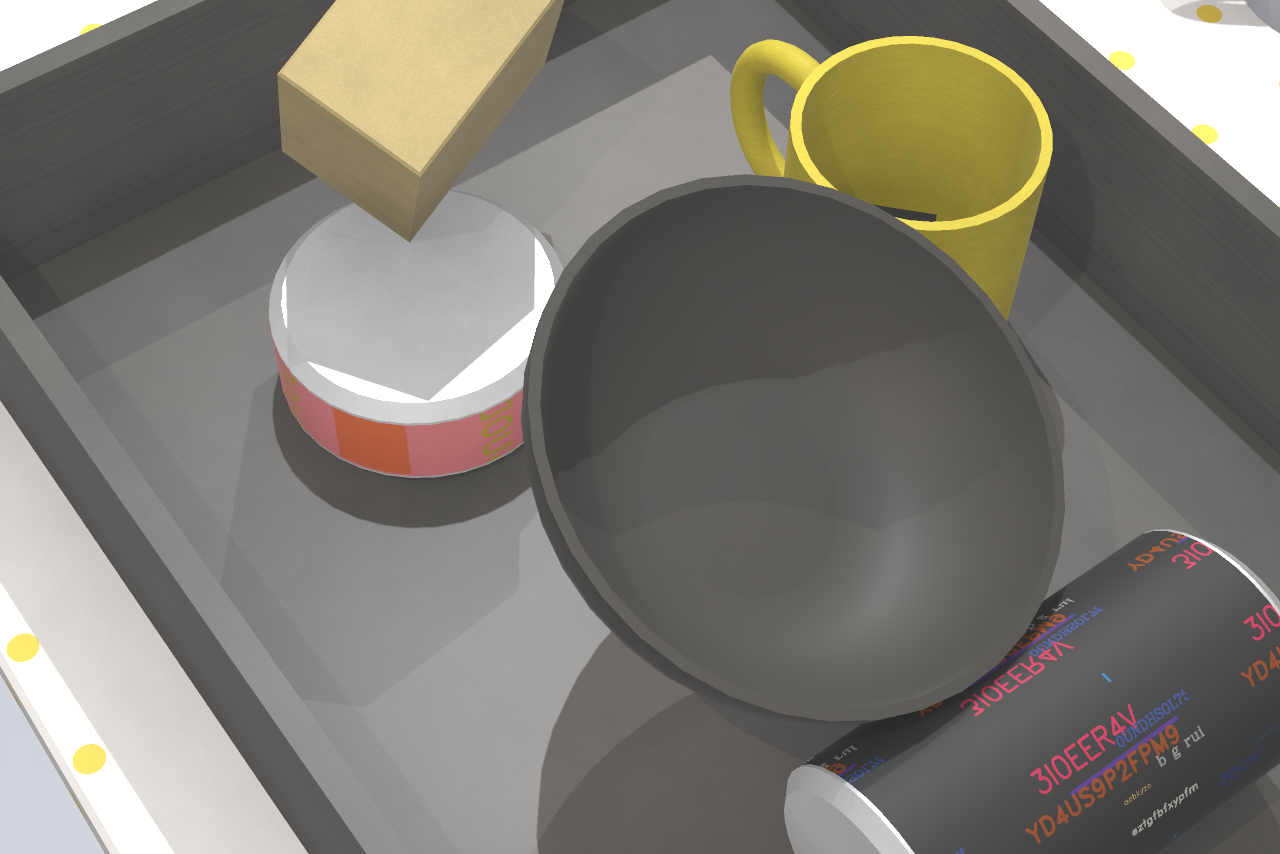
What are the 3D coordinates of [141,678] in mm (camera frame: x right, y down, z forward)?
(-134, 68, 568)

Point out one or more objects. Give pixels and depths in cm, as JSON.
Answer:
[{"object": "can", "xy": [412, 334], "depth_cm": 58.8}]

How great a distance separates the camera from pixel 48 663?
1.870 feet

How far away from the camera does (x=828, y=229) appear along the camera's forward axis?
54.2 cm

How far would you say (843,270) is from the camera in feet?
1.80

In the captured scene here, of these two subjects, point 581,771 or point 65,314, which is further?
point 65,314

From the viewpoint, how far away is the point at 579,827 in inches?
21.38

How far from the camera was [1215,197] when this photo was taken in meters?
0.58

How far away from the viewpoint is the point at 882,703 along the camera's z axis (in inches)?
19.53

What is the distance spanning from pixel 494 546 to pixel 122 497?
0.12m

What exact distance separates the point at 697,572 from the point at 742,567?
0.49 inches

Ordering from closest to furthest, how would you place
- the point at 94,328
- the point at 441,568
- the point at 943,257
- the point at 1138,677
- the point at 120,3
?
the point at 1138,677
the point at 943,257
the point at 441,568
the point at 94,328
the point at 120,3

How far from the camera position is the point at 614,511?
1.715ft

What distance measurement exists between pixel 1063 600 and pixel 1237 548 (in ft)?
0.32

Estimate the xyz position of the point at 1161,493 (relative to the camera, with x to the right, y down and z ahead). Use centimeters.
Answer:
(14.9, 1.9, 60.6)

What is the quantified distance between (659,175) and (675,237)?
14.3 cm

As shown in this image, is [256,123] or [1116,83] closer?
[1116,83]

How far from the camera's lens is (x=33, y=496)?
60.0 centimetres
